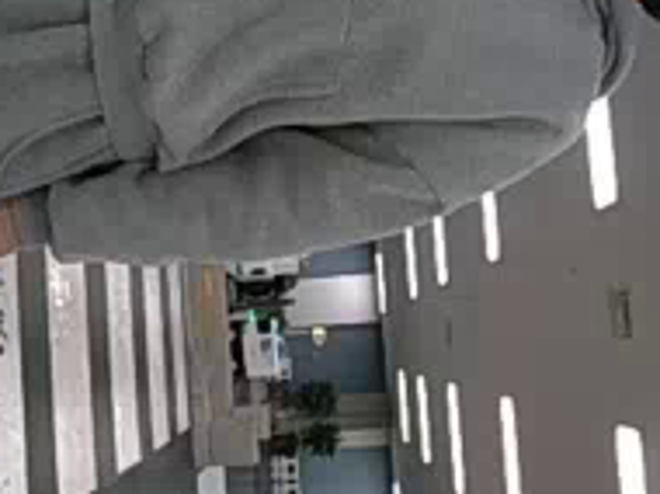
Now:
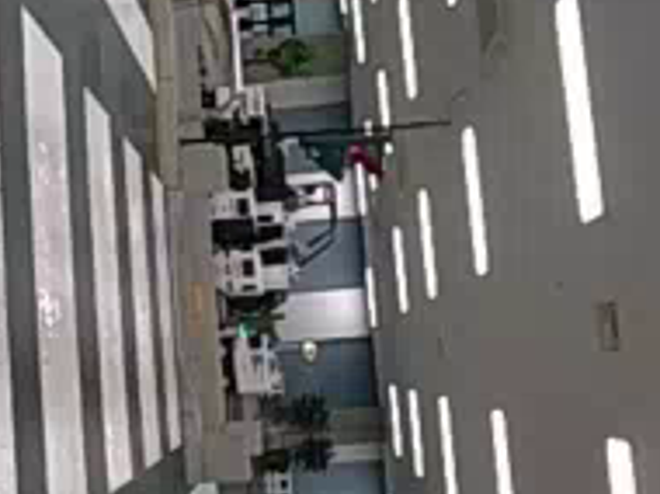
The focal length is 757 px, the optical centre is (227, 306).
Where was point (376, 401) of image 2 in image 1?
[384, 387]
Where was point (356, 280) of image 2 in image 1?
[366, 265]
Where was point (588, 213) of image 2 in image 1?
[602, 200]
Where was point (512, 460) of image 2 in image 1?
[520, 447]
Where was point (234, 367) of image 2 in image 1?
[243, 351]
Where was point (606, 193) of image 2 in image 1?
[620, 181]
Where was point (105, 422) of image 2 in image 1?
[114, 405]
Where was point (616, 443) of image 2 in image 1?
[625, 430]
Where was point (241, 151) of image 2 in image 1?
hidden
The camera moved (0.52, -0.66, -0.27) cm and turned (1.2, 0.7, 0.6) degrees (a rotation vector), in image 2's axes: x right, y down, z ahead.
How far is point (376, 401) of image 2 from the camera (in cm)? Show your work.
In image 1: (384, 387)
Lens distortion: small
With the camera's turn undone = (384, 387) rotated by (-1.2, -0.7, -0.6) degrees = (376, 401)
Disparity in x = 376 - 376 = 0 px, too small to triangulate
Estimated depth: about 1389.8 cm
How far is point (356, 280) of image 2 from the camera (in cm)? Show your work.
In image 1: (366, 265)
Lens distortion: small
With the camera's turn undone = (366, 265) rotated by (-1.2, -0.7, -0.6) degrees = (356, 280)
Disparity in x = 356 - 356 = 0 px, too small to triangulate
Estimated depth: about 1396.3 cm
